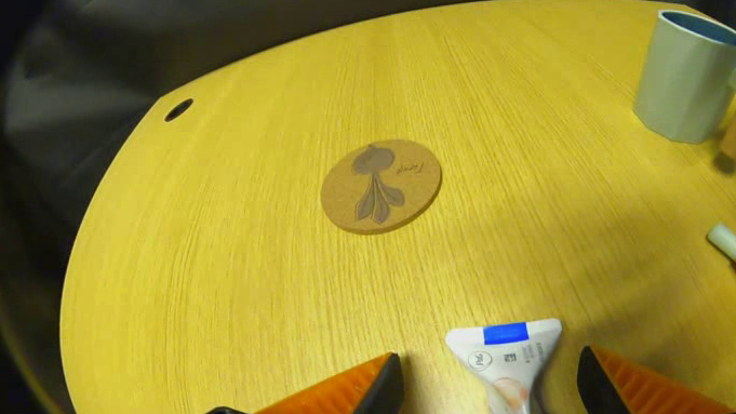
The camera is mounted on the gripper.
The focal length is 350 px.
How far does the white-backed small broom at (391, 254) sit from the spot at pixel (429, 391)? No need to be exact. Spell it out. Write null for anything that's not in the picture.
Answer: null
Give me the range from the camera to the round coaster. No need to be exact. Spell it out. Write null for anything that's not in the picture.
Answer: Twenty centimetres.
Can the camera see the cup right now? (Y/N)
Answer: Y.
